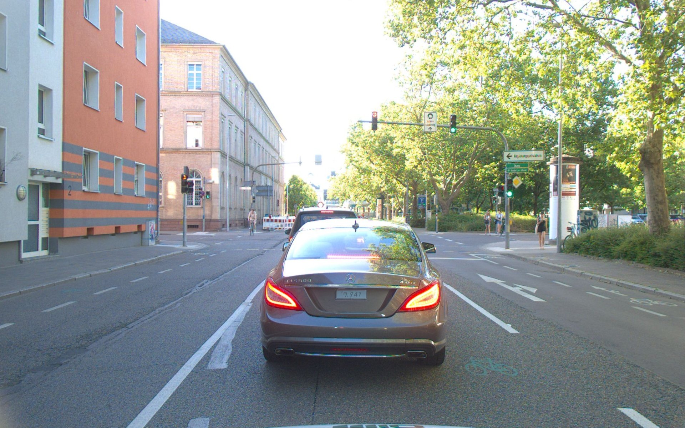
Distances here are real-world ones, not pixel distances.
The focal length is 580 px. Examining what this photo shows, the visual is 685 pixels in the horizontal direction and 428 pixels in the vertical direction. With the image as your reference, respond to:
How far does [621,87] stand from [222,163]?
33.6 m

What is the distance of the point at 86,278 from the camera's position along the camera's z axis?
14.1 meters

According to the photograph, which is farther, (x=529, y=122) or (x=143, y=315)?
(x=529, y=122)

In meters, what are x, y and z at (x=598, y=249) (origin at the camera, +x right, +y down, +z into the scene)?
(8.64, 1.27, 19.91)

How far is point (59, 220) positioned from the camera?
58.5 feet

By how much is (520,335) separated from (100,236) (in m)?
17.6

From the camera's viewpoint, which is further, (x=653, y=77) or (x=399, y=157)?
(x=399, y=157)

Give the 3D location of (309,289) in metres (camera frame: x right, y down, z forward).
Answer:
(-0.34, 0.67, 5.09)

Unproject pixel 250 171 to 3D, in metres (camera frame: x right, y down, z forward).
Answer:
(-9.88, -3.84, 58.68)

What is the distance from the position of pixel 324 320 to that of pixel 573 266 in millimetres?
14326

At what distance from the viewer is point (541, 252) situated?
22.5 meters

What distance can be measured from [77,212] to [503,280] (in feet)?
44.4

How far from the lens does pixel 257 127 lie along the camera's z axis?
63695mm

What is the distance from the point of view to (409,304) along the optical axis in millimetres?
4778

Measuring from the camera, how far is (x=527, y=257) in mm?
21032

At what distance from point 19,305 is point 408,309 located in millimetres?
8006

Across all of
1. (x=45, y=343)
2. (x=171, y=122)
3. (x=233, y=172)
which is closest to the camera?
(x=45, y=343)

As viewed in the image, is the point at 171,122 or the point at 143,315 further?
the point at 171,122

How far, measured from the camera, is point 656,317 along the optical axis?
9.12 meters

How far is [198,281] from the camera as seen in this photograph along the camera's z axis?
1322cm

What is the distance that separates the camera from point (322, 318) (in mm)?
4985

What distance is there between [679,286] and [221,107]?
3744 cm

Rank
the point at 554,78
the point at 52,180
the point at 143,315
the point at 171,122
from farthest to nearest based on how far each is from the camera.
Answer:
1. the point at 171,122
2. the point at 554,78
3. the point at 52,180
4. the point at 143,315
